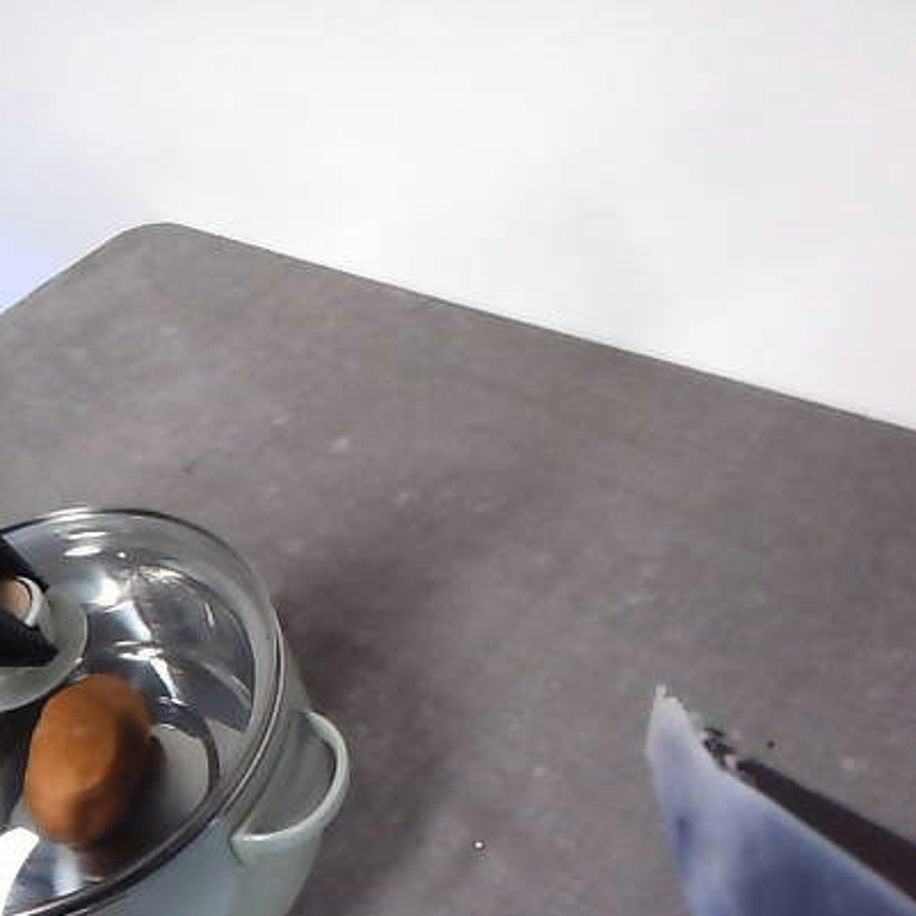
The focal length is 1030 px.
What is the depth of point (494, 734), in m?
0.597
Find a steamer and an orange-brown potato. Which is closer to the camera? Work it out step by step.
Steamer: at (206, 903), depth ~ 45.5 cm
Orange-brown potato: at (92, 759), depth ~ 50.9 cm
Depths: 45.5 < 50.9
Closer: steamer
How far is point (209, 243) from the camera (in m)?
1.052
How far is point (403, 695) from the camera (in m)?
0.627
